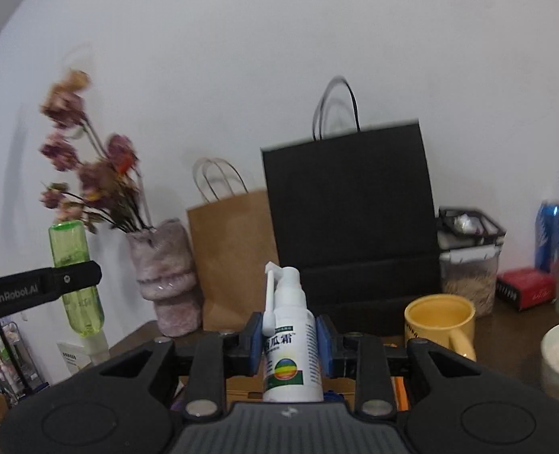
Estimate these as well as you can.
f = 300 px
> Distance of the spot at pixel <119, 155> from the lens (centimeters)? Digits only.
45.4
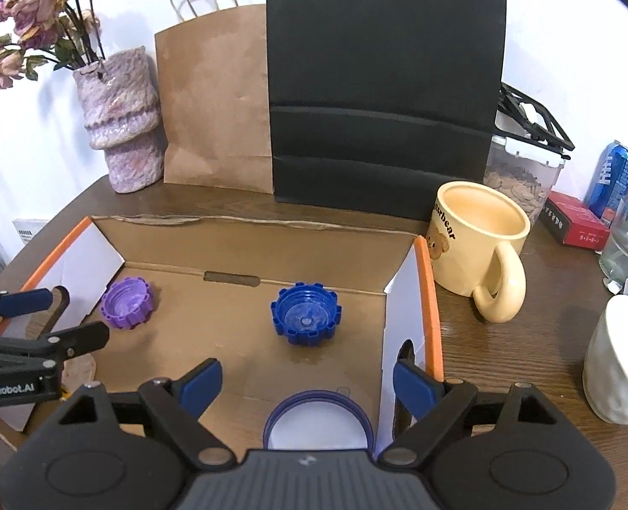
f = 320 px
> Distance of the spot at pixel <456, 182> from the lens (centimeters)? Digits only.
29.2
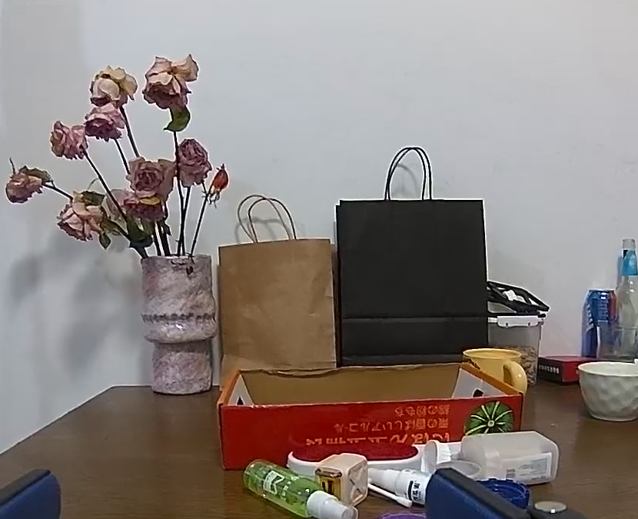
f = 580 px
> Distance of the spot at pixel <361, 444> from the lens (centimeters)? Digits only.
57.2
